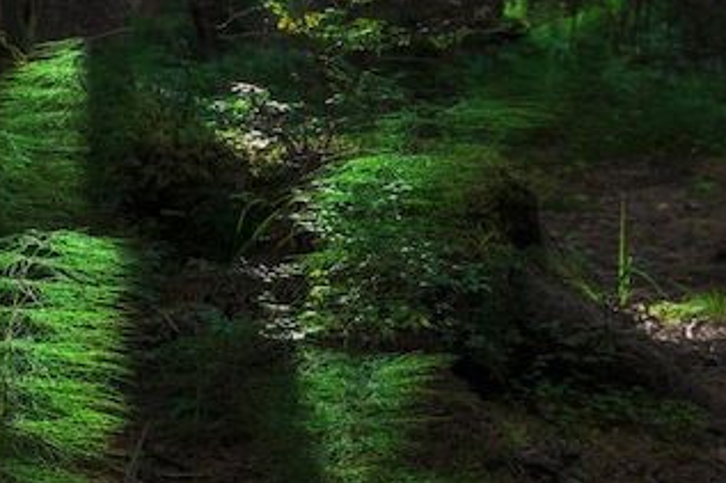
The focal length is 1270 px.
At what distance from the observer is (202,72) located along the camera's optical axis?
6.77 metres

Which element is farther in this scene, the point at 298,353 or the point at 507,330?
the point at 507,330

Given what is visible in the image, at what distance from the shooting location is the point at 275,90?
5.80m

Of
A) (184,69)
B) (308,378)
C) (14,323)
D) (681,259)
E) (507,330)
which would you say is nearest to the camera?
(14,323)

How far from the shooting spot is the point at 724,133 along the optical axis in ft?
32.6

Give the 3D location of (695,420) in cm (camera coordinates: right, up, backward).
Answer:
(124, -67, -491)

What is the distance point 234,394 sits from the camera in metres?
4.08

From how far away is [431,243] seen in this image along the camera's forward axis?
4524 millimetres

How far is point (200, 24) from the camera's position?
1293 cm

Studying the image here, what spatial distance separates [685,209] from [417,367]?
497cm

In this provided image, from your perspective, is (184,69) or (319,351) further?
(184,69)

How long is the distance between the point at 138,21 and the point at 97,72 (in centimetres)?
898

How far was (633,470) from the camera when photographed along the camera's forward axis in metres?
4.54

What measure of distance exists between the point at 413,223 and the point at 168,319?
36.9 inches

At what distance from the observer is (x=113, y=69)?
17.4ft

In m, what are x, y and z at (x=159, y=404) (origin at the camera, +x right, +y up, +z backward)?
(-0.67, -0.54, -4.18)

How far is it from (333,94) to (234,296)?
107cm

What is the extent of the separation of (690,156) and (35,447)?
748 centimetres

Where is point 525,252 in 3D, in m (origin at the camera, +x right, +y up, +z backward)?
(0.66, -0.05, -5.24)

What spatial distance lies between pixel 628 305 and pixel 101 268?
341 cm

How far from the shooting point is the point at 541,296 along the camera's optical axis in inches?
196

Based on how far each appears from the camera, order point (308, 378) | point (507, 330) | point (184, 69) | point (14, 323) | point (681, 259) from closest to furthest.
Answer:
point (14, 323) < point (308, 378) < point (507, 330) < point (184, 69) < point (681, 259)

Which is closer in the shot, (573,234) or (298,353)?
(298,353)
